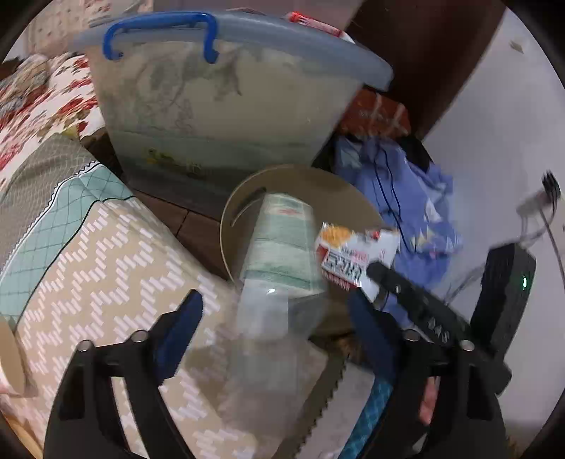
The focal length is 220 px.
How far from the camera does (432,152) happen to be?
0.720 m

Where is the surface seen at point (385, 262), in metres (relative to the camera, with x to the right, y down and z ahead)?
(0.108, 0.024, 0.196)

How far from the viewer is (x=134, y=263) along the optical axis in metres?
0.156

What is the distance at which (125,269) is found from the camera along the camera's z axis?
0.153 m

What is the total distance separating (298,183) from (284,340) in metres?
0.201

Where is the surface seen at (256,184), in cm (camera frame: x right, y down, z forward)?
(-2.5, -6.3, 25.4)

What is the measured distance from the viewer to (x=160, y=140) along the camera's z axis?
261 millimetres

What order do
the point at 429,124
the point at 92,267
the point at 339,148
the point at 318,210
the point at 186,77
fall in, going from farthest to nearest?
the point at 429,124 > the point at 339,148 > the point at 318,210 > the point at 186,77 > the point at 92,267

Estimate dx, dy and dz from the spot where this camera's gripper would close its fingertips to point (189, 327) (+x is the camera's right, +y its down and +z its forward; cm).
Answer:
(-4.1, 0.7, -4.1)

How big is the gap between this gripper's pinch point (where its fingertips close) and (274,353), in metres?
0.059

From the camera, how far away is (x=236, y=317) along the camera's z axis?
158 millimetres

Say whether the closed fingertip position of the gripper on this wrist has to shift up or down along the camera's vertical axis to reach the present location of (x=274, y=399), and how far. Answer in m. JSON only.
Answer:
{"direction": "down", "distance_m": 0.090}

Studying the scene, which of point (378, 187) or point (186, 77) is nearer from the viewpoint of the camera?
point (186, 77)

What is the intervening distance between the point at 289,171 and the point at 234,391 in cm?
25.6

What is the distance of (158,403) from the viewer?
0.041 meters

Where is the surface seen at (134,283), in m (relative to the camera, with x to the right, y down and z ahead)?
(-0.118, 0.038, 0.149)

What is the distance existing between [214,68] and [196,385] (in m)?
0.278

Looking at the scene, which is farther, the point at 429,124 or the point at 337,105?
the point at 429,124

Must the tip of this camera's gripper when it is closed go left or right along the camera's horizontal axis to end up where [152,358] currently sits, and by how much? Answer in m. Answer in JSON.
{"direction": "left", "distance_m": 0.045}

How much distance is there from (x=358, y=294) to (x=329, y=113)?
0.638ft

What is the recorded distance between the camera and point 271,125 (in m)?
0.222

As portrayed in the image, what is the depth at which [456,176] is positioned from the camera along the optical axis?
56.4cm

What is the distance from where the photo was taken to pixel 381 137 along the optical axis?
69.1 centimetres

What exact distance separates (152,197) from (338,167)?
512mm

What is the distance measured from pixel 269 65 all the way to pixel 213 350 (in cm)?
24.7

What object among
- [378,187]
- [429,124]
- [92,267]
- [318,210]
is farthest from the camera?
[429,124]

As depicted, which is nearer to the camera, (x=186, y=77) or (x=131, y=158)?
(x=186, y=77)
